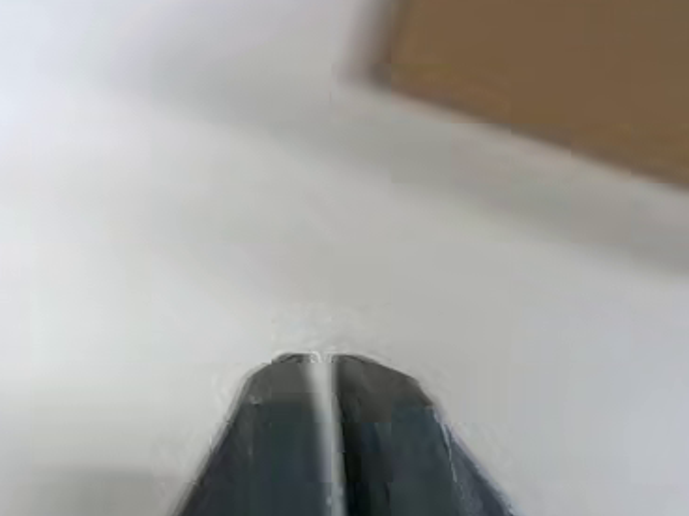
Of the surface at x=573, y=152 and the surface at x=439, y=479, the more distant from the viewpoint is the surface at x=573, y=152.
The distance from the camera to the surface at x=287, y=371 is 82 mm.
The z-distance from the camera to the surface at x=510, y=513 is 69 mm.
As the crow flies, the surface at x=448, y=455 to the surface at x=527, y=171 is 111 mm.
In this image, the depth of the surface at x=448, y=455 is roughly 71 mm.
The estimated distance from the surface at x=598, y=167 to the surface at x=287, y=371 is 121 mm.
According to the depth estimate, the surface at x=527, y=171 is 171 mm from the camera.
